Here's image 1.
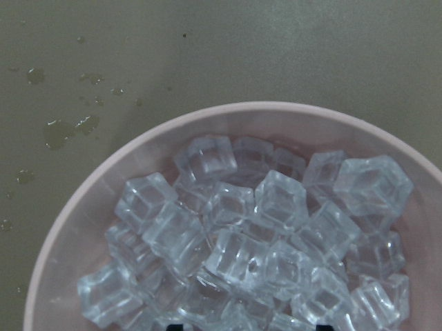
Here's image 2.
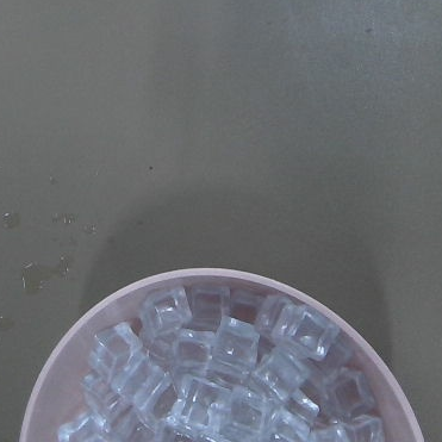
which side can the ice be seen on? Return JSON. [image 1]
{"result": "left"}
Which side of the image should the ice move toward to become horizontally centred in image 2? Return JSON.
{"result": "left"}
